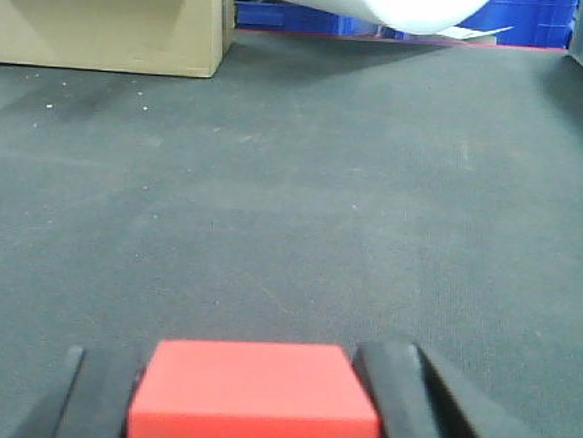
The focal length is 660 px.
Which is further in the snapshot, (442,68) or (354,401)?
(442,68)

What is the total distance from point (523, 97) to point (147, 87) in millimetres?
584

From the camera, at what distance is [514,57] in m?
1.218

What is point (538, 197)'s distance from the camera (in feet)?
2.475

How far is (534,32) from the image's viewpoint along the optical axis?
1.488 metres

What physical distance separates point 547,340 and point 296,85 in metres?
0.644

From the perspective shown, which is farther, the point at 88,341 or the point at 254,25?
the point at 254,25

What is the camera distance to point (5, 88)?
101.6cm

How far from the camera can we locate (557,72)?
1144 millimetres

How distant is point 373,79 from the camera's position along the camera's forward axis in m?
1.098

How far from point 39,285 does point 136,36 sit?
2.029ft

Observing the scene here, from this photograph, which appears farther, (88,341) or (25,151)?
(25,151)

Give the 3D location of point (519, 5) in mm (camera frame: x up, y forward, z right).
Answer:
(458, 1461, 487)

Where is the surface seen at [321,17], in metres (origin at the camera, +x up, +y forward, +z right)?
(0.418, 1.376, 0.062)

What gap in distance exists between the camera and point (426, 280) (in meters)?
0.598

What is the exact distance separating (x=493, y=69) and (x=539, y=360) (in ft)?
2.468

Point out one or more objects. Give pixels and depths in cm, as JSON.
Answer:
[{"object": "cardboard box", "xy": [88, 5], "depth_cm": 105.0}]

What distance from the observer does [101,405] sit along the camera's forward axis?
0.088 meters
